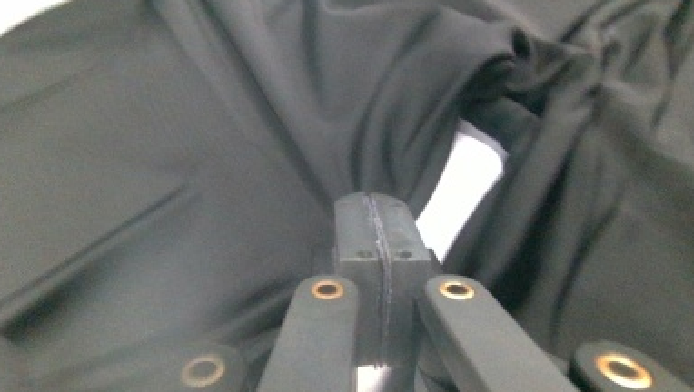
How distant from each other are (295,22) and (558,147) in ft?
0.380

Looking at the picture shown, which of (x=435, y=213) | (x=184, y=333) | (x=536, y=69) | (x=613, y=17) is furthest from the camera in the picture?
(x=613, y=17)

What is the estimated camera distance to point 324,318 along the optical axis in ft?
0.205

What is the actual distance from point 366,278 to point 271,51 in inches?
4.66

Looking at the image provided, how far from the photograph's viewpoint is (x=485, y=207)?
12.9 cm

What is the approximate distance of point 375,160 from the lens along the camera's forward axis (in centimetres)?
12.5

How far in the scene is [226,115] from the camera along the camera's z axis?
0.476 ft

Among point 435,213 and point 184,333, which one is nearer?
point 184,333

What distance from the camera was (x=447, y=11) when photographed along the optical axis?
0.164m

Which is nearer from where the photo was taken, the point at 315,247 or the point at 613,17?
the point at 315,247

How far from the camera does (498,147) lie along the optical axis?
5.70 inches

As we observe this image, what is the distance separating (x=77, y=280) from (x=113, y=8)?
0.455 ft

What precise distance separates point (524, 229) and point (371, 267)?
0.227 feet

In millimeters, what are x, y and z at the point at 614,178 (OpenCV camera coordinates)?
(92, -6, 139)

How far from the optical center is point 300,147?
13.1cm

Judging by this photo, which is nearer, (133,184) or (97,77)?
(133,184)

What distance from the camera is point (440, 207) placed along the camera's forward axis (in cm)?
11.5

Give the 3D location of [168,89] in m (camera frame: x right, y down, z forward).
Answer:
(-0.072, -0.043, 0.156)

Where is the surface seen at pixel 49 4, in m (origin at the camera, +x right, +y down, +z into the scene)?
(-0.143, -0.092, 0.184)

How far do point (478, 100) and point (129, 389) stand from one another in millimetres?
137

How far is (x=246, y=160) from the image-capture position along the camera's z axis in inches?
5.11

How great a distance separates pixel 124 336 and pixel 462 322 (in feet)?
0.262

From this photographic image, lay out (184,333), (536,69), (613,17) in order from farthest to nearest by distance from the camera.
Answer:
(613,17)
(536,69)
(184,333)
